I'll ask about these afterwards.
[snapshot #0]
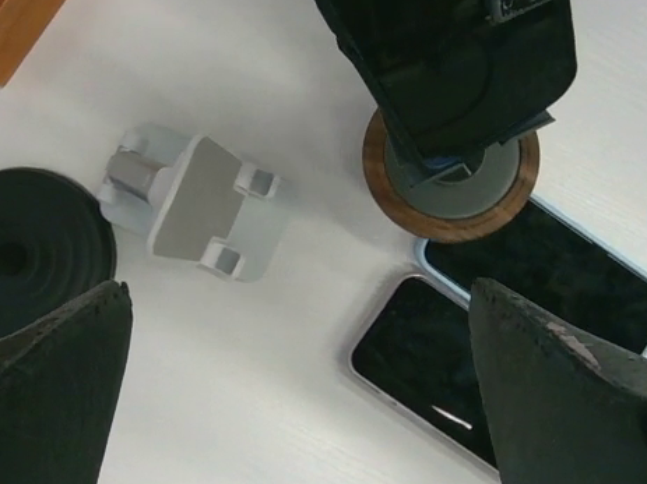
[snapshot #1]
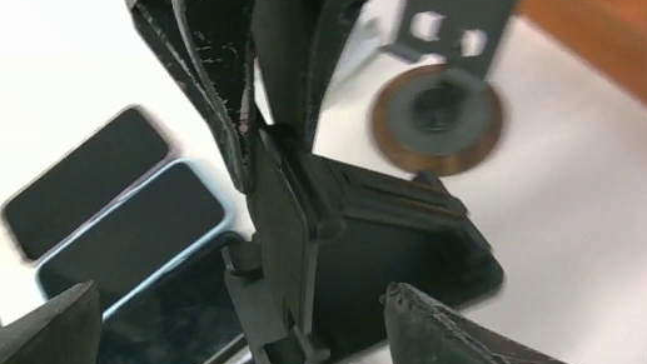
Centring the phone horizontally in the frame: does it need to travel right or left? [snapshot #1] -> right
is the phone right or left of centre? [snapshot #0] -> right
